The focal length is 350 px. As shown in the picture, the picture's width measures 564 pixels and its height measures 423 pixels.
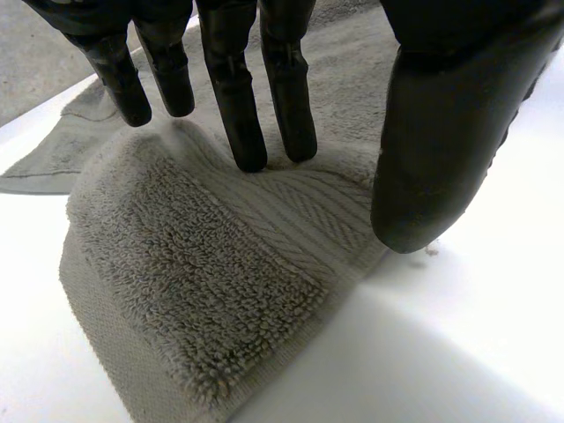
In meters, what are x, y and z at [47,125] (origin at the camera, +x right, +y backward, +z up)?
(-0.325, -0.472, 0.123)

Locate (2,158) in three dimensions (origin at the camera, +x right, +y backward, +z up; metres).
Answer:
(-0.346, -0.423, 0.070)

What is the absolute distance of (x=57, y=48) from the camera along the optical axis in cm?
57.7

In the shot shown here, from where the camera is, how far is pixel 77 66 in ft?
1.976

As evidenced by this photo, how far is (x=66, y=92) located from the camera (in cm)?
58.6

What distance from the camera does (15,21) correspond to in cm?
53.4

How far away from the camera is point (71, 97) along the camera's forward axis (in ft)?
1.811

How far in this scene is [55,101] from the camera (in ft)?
1.836

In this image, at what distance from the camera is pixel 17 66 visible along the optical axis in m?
0.552

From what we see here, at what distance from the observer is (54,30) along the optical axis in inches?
22.33

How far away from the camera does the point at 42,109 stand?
0.553 metres
